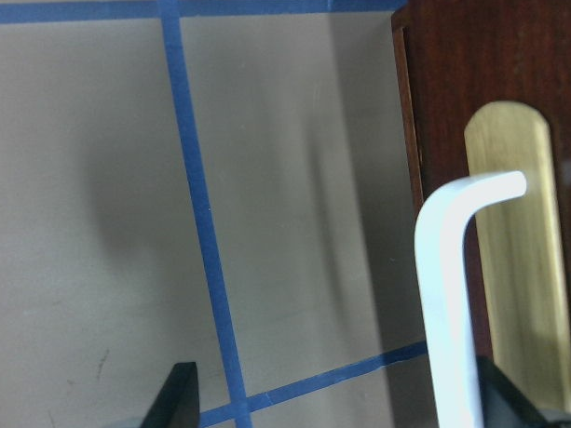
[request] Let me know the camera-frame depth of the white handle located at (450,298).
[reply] around 5.1 inches
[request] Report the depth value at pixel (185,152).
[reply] around 9.8 inches
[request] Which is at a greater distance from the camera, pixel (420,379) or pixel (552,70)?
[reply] pixel (420,379)
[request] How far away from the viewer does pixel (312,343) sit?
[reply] around 11.1 inches
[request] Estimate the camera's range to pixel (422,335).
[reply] around 12.2 inches
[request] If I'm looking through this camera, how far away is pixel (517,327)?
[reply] around 5.9 inches
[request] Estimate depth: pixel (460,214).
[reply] around 5.2 inches
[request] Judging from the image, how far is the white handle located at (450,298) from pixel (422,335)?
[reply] around 7.7 inches
